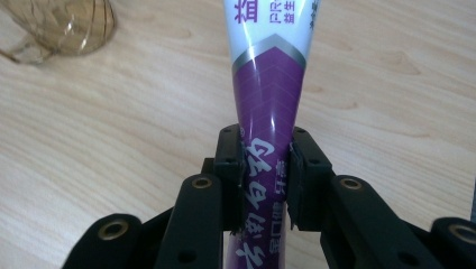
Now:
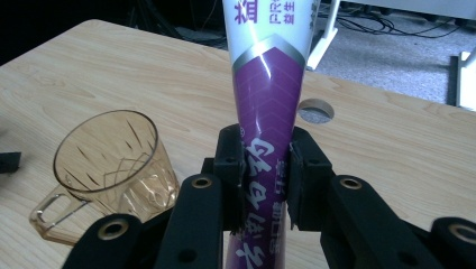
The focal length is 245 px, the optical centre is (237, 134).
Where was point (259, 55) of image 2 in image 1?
moved
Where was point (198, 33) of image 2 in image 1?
out of view
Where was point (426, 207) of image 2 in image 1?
[371, 42]
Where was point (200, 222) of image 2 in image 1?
on the gripper
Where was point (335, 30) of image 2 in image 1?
out of view
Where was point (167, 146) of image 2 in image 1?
out of view
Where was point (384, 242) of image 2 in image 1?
on the gripper
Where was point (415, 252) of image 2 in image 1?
on the gripper
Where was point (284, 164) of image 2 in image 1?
on the gripper
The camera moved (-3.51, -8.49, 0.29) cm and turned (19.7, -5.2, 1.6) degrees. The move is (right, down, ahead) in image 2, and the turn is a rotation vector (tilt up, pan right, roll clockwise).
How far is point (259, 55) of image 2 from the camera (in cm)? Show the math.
In image 1: it moved, so can't triangulate
Depth ≈ 7.9 cm
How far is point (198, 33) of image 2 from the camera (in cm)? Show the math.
In image 1: out of view, so can't triangulate
Depth ≈ 167.3 cm
